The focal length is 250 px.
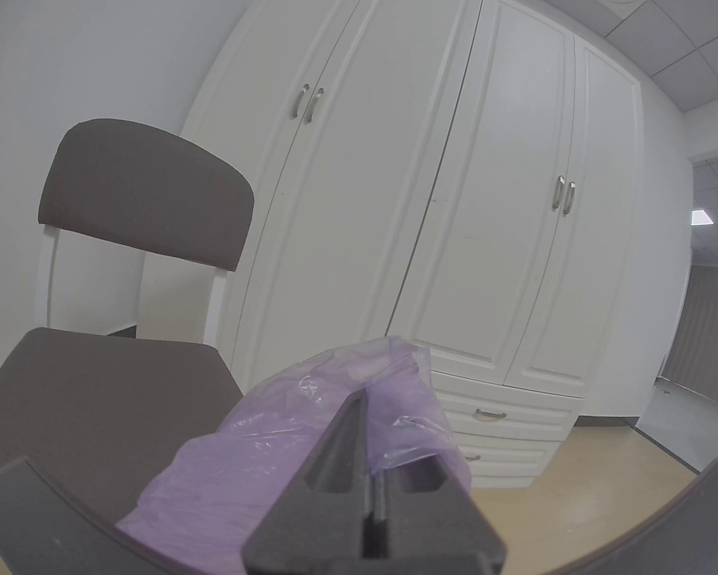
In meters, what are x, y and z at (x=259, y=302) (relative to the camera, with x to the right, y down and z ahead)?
(-0.275, 0.044, 0.679)

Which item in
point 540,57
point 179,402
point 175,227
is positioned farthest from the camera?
point 540,57

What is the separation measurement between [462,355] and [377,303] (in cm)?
28.9

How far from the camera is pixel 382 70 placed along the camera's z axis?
56.4 centimetres

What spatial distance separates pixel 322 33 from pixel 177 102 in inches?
20.79

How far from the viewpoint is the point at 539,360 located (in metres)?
0.67

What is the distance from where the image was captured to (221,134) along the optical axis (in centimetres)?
61.3

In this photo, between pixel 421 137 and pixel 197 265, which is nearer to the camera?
pixel 421 137

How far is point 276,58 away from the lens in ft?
1.87

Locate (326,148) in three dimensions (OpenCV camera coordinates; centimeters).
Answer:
(-8.9, -36.5, 60.9)

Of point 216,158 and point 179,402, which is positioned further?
point 216,158

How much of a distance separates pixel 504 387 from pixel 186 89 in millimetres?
1408

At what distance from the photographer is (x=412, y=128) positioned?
58.9 cm

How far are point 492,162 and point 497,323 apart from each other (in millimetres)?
452

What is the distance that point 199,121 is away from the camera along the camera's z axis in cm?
60.9

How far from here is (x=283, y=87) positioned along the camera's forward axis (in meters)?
0.58

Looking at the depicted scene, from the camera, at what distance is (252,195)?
47.4 cm

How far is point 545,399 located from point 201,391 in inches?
37.02

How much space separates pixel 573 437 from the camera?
3.803 ft

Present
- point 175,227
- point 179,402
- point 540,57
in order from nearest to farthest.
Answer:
1. point 179,402
2. point 175,227
3. point 540,57

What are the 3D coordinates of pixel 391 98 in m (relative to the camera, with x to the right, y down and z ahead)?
(0.084, -0.515, 0.577)

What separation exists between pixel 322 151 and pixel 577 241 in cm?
80.2

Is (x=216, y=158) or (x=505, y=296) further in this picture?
(x=505, y=296)
